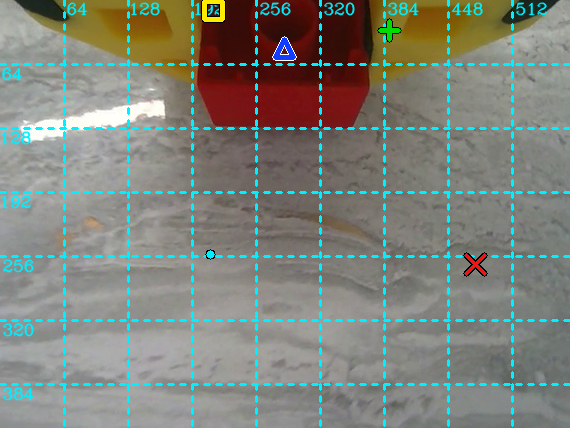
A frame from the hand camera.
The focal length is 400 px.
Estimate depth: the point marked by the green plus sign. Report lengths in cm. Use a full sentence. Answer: From the look of it, the point marked by the green plus sign is 6.5cm from the camera.
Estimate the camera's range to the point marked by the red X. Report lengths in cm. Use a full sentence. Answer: The camera sees the point marked by the red X at a depth of 9.4cm.
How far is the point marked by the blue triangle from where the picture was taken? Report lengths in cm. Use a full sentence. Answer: The point marked by the blue triangle is at a depth of 7.1cm.
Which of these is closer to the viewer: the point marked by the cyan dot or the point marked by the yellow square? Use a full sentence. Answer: Of the point marked by the cyan dot and the point marked by the yellow square, the one in front from the camera's view is the point marked by the yellow square.
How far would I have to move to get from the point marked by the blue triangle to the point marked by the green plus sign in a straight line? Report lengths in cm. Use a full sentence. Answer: The vector from the point marked by the blue triangle to the point marked by the green plus sign has a length of 1.9cm.
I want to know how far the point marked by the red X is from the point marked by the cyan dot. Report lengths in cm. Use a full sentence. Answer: The real-world distance between the point marked by the red X and the point marked by the cyan dot is approximately 6.4cm.
